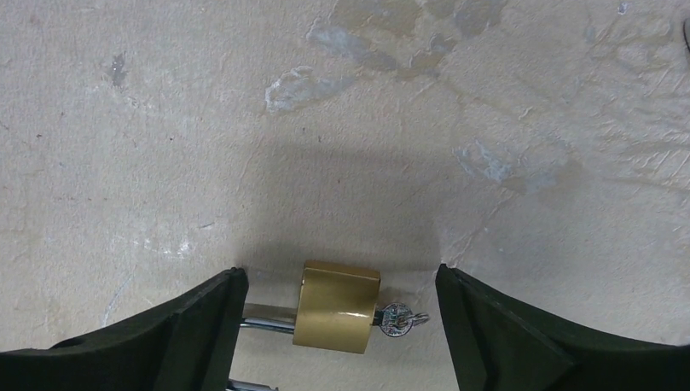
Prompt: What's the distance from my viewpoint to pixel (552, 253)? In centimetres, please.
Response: Pixel (552, 253) sits about 16.0 cm away.

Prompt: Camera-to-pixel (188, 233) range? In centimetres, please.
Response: About 14.9 cm.

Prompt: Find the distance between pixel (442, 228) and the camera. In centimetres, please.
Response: Depth: 15.4 cm.

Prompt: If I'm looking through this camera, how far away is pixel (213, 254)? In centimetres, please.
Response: The depth is 15.2 cm.

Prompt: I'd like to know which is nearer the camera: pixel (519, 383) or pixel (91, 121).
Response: Going with pixel (519, 383).

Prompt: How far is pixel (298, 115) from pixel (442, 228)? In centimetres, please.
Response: The distance is about 7.4 cm.

